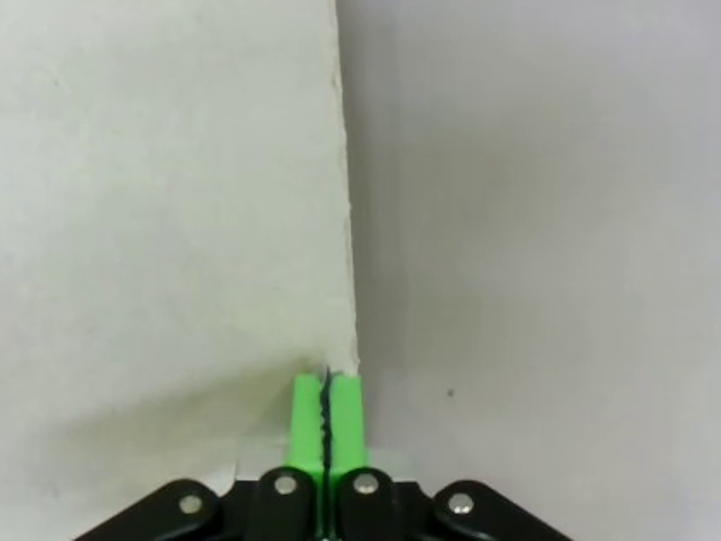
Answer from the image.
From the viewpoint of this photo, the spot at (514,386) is 20 centimeters away.
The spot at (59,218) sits 11 centimeters from the camera.
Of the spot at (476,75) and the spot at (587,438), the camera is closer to the spot at (476,75).
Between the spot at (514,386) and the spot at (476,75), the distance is 10 centimeters.
